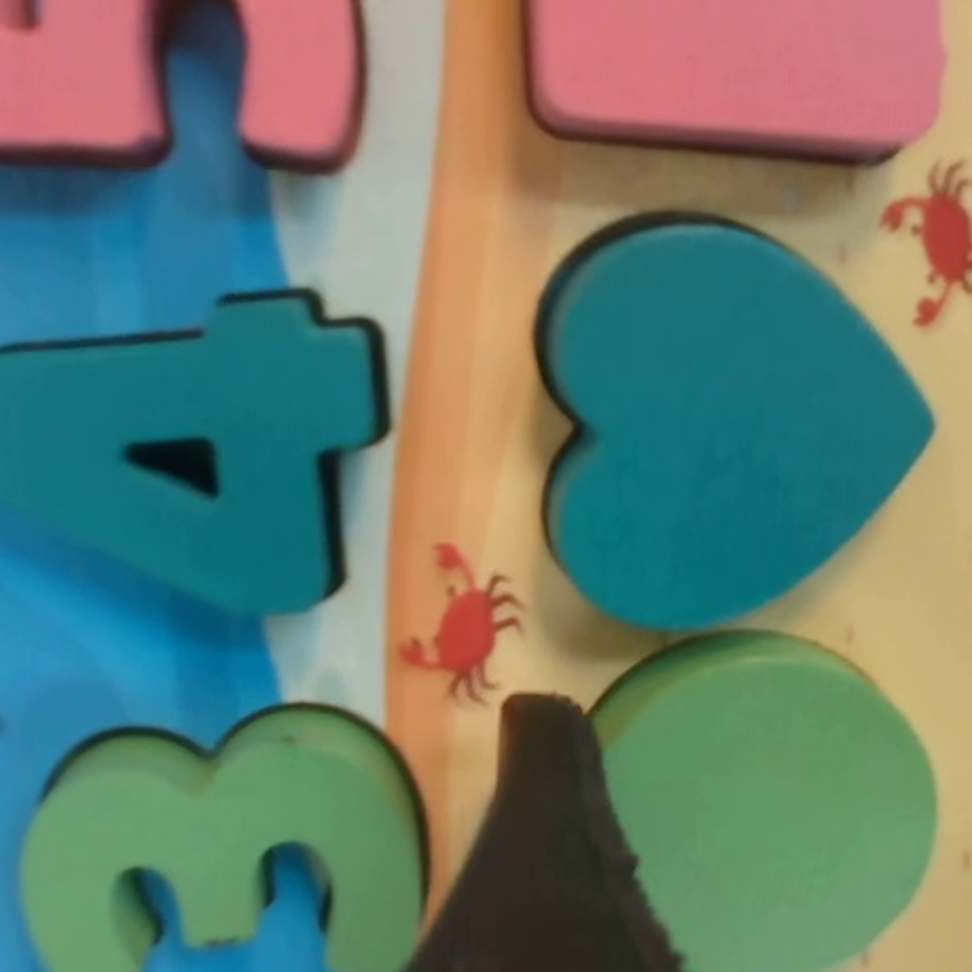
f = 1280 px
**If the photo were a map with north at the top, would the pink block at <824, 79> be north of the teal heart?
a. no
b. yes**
b. yes

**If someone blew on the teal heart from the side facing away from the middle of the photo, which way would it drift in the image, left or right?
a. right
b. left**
b. left

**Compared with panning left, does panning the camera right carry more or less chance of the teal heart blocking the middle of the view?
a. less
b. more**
b. more

